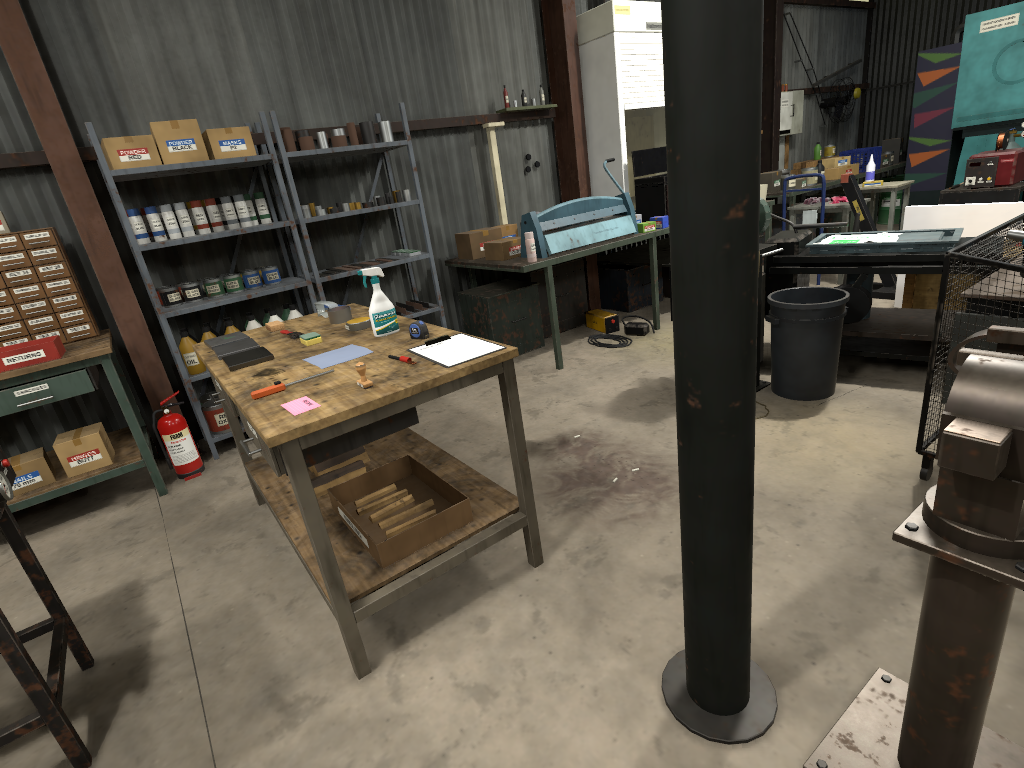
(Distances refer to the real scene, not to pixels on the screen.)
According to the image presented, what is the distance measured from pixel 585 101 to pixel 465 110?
1110 millimetres

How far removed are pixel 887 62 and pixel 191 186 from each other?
9.09m

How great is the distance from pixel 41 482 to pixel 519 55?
177.73 inches

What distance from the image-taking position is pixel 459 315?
482.1 cm

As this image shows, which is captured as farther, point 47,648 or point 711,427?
point 47,648

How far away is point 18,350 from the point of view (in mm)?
2590

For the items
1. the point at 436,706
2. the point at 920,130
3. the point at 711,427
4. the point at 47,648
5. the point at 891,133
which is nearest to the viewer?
the point at 711,427

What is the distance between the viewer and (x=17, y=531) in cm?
172.7

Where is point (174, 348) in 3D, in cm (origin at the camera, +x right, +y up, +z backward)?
(-197.1, 20.7, -317.8)

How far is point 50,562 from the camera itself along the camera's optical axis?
2607 millimetres

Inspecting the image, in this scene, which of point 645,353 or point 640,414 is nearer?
point 640,414

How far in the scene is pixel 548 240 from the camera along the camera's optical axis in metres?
3.85

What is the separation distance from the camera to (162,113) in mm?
3296

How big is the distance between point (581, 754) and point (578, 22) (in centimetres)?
511.1

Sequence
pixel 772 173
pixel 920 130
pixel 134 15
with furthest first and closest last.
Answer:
pixel 920 130 > pixel 772 173 > pixel 134 15

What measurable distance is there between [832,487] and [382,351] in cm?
192.2

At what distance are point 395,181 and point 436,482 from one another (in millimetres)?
2900

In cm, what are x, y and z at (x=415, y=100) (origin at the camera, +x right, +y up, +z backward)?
(-74.0, 217.5, -417.4)

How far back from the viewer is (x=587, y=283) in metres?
5.36

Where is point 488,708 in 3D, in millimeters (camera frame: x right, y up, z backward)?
(-67, -931, -1561)

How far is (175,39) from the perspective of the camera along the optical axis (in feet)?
10.69

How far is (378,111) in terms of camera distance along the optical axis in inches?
158.76

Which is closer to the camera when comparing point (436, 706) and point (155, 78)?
point (436, 706)
